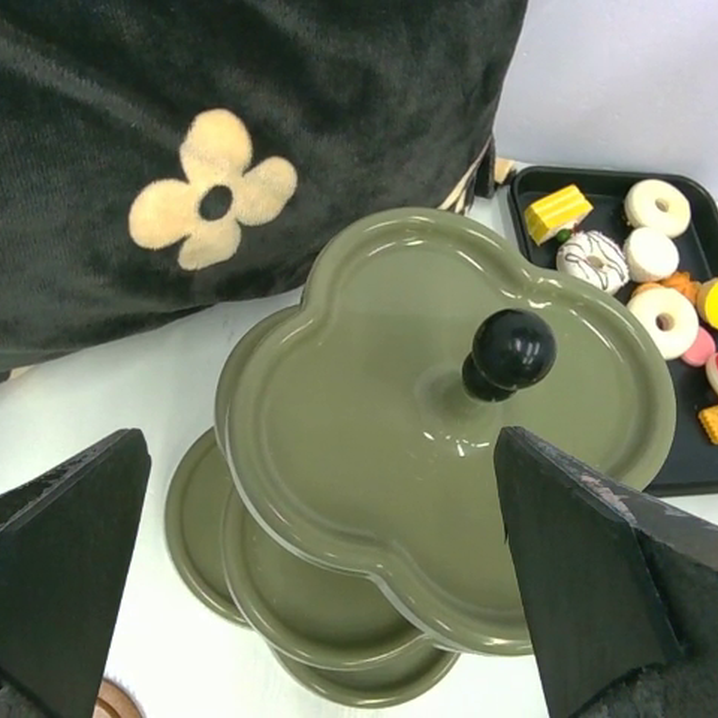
* **the knob grasp width:** 3.8 centimetres
* **the knob distance to camera:** 22.5 centimetres
